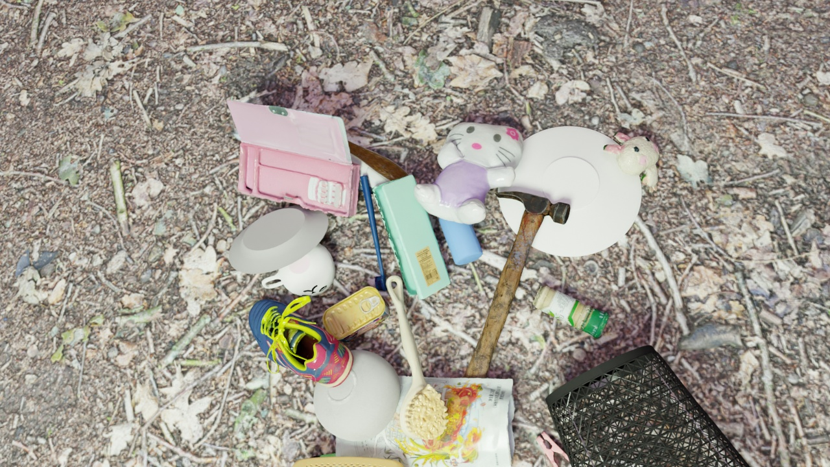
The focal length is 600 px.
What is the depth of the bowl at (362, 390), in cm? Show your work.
Opposite edges: (356, 350), (356, 441)
Physical span across the line of sight: about 13.6 cm
Apparent span = 441 - 350 = 91 px
Depth = focal length * physical span / apparent span = 600 * 13.6 / 91 = 89.7 cm
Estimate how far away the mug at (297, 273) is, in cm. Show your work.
Opposite edges: (263, 287), (326, 248)
Physical span across the line of sight: about 12.1 cm
Apparent span = sqrt((326 - 263)^2 + (287 - 248)^2) = 74 px
Depth = focal length * physical span / apparent span = 600 * 12.1 / 74 = 98.1 cm
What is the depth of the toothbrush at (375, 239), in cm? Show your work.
Opposite edges: (365, 174), (381, 291)
Physical span across the line of sight: about 18.9 cm
Apparent span = sqrt((381 - 365)^2 + (291 - 174)^2) = 118 px
Depth = focal length * physical span / apparent span = 600 * 18.9 / 118 = 96.1 cm
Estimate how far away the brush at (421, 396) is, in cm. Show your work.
Opposite edges: (397, 275), (412, 438)
Physical span across the line of sight: about 24.2 cm
Apparent span = sqrt((412 - 397)^2 + (438 - 275)^2) = 164 px
Depth = focal length * physical span / apparent span = 600 * 24.2 / 164 = 88.5 cm
